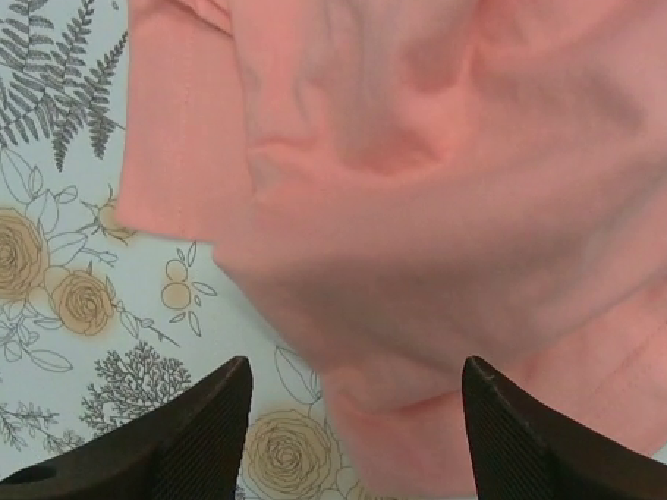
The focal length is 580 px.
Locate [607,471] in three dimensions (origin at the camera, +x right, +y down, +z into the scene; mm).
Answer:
(37, 29, 73)

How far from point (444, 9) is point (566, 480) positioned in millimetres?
133

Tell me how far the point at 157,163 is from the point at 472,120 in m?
0.121

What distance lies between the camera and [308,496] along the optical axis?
22.0 centimetres

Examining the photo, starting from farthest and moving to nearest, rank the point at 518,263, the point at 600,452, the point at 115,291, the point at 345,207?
the point at 115,291 → the point at 345,207 → the point at 518,263 → the point at 600,452

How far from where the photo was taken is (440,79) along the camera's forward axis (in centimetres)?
17.7

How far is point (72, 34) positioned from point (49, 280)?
0.099 metres

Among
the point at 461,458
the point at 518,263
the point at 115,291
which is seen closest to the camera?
the point at 518,263

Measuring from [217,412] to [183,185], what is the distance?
5.20 inches

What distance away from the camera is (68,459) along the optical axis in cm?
8.3

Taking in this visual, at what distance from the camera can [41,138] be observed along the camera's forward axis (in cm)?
24.2

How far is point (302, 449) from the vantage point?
220 millimetres

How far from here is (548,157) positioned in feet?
0.484

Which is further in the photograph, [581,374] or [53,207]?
[53,207]

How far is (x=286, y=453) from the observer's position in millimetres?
221

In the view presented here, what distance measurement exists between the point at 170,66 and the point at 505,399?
181mm

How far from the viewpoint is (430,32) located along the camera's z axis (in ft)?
0.546

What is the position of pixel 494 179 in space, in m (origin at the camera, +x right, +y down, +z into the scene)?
(0.043, -0.019, 0.152)

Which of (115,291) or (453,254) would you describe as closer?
(453,254)

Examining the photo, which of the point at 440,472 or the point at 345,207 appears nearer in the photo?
the point at 345,207

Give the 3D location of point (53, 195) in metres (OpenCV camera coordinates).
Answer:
(-0.114, -0.022, 0.241)

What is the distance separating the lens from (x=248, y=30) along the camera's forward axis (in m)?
0.216

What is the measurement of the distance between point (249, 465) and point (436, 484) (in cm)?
7.4
